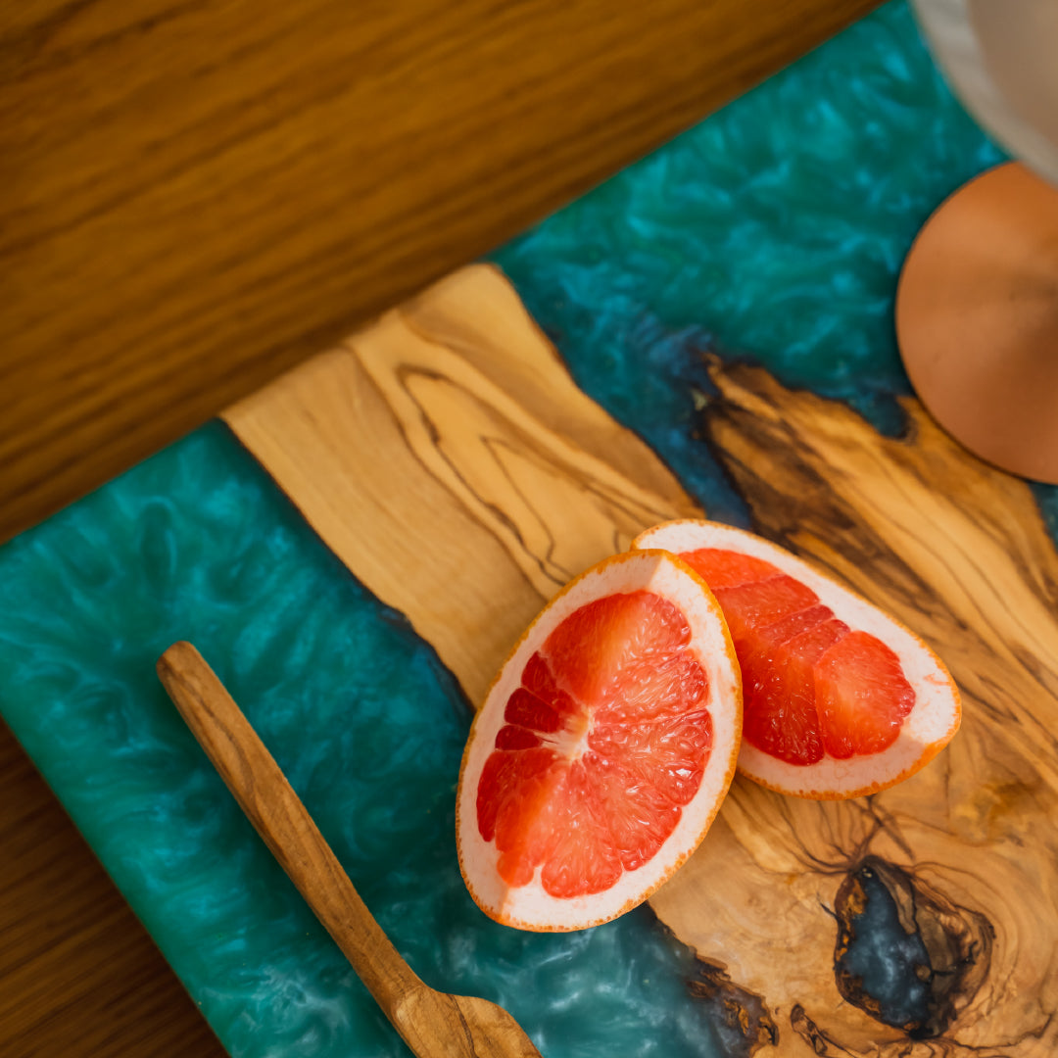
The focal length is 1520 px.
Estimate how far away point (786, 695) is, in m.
0.39
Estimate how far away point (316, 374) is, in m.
0.43
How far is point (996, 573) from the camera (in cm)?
42.0
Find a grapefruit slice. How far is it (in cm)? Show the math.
Position in the image: (599, 747)
Edge pixels: (519, 925), (682, 563)
Size in pixels = sqrt((682 - 519)^2 + (925 - 563)^2) = 397 px
Actual size ≈ 10.0 cm
Distance = focal length * actual size / size in pixels = 1520 * 10.0 / 397 = 38.3 cm
